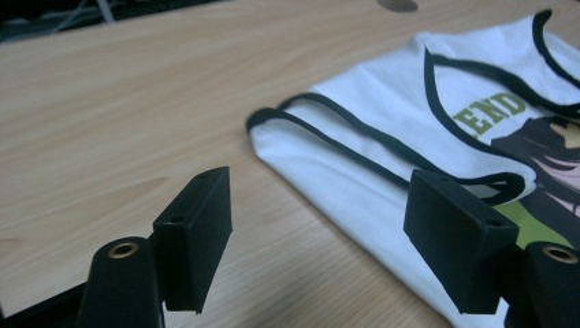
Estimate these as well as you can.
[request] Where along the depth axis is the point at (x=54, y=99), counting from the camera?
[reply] Roughly 8.1 inches.
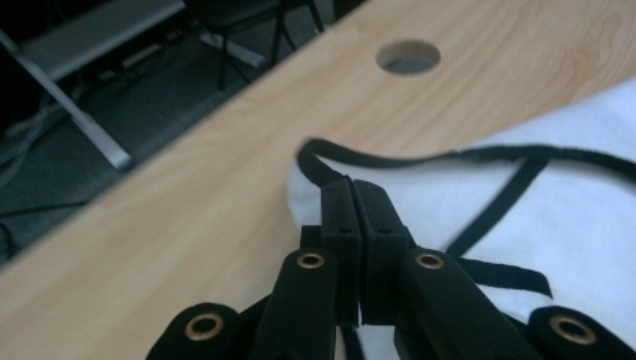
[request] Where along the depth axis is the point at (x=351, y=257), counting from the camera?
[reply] Roughly 3.1 inches.
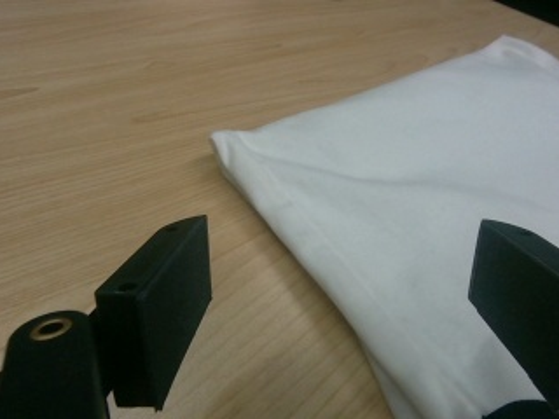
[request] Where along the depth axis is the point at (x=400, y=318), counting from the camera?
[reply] Roughly 5.1 inches.
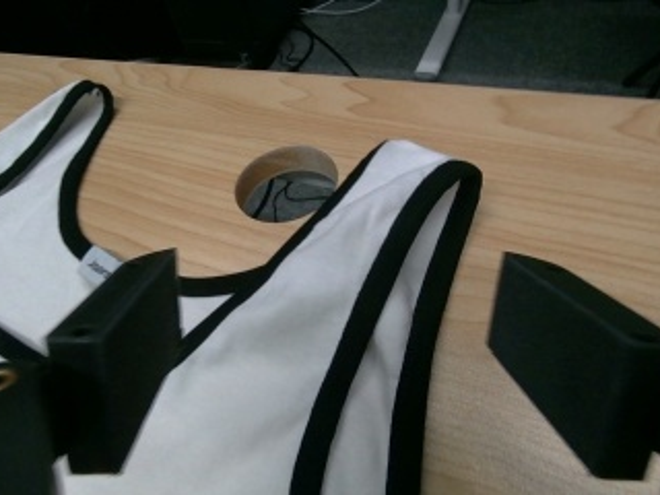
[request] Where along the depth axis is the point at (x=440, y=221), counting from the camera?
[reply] Roughly 6.9 inches.
